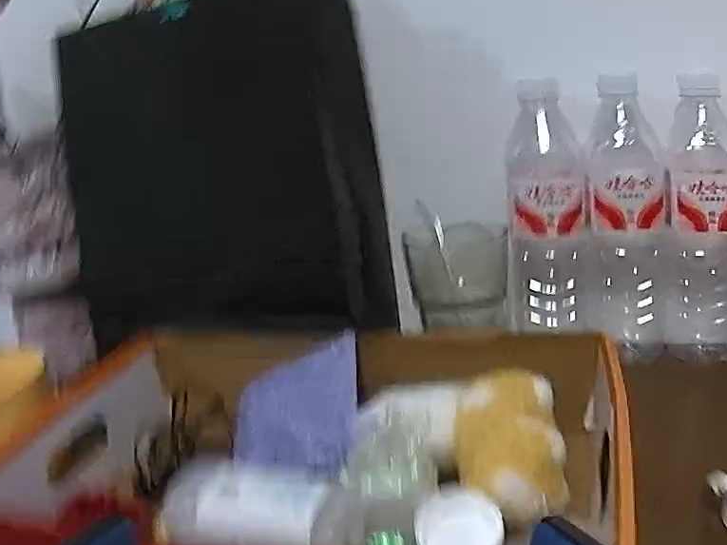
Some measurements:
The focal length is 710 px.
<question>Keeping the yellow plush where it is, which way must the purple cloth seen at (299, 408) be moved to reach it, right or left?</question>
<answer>Right</answer>
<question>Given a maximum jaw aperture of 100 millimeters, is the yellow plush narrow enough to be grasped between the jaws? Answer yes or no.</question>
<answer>Yes</answer>
